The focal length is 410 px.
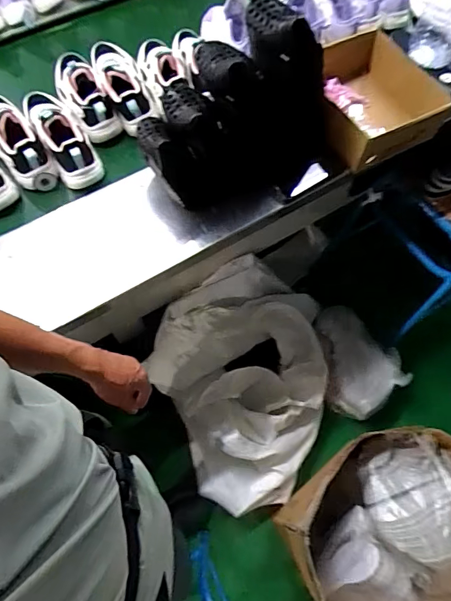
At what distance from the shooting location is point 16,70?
41.82 inches

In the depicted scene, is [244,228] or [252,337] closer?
[244,228]

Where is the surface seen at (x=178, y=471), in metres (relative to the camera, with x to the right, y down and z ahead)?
(-0.147, 0.536, 1.305)

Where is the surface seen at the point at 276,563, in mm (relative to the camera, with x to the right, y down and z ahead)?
(146, 756, 1209)

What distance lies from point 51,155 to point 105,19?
559 mm

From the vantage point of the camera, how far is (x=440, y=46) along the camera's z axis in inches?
33.60

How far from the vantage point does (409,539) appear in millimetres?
871

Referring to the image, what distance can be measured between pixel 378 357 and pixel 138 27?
1.20 metres

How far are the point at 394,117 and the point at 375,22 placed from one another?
33.7 cm

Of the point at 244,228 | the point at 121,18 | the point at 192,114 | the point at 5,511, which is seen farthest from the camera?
the point at 121,18

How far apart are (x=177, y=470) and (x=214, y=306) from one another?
536 millimetres

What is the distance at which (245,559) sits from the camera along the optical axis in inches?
47.92

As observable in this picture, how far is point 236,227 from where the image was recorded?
81.9 cm

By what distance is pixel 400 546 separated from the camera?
0.88 metres

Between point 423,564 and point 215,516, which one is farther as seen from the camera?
point 215,516

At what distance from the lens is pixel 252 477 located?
3.928ft

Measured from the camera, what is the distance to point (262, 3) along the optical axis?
68.2 centimetres

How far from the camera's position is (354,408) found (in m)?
1.28

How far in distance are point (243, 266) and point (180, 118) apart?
651mm

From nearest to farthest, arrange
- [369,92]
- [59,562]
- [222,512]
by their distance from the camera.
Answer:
1. [59,562]
2. [369,92]
3. [222,512]

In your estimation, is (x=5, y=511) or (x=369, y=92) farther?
(x=369, y=92)

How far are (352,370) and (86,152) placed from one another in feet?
3.09

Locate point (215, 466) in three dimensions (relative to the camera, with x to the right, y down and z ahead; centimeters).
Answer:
(-3.0, 48.4, 121.9)
